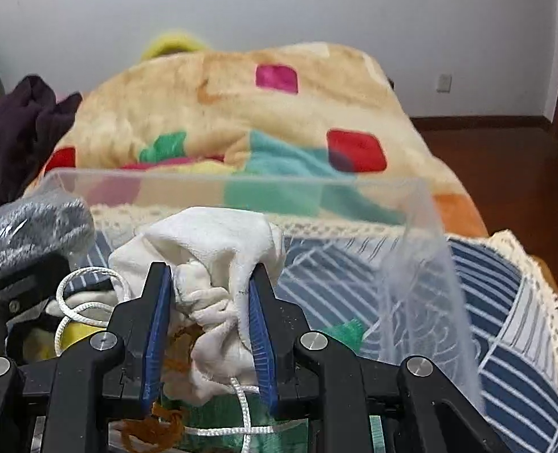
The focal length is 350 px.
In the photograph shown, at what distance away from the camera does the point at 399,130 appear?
57.7cm

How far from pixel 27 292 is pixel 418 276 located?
190mm

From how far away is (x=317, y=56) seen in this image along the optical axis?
711 millimetres

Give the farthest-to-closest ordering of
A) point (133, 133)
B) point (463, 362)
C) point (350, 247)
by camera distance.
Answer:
point (133, 133)
point (350, 247)
point (463, 362)

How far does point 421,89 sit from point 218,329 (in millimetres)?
1747

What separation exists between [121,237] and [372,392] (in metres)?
0.25

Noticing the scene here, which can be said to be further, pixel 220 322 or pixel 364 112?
pixel 364 112

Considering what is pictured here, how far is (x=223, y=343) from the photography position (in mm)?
113

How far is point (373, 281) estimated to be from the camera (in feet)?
0.78

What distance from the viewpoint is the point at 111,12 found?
1.15 m

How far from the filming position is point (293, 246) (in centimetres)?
26.2

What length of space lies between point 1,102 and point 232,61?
22.14 inches

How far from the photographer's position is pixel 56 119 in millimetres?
588

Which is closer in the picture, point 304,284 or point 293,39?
point 304,284

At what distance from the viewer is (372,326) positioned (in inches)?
8.21

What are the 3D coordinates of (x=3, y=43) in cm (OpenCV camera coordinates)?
(-125.6, -85.6, 110.6)

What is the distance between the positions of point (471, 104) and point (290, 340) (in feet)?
6.44

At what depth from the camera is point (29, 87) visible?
2.049 feet

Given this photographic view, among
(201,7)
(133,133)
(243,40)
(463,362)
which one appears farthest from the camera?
(243,40)

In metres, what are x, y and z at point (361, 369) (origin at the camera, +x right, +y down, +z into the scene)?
(0.021, 0.035, 0.080)

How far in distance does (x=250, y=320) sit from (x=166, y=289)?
0.03 metres

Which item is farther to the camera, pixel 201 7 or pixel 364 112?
pixel 201 7

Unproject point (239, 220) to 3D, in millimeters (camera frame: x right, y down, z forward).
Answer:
(-15, -2, 135)
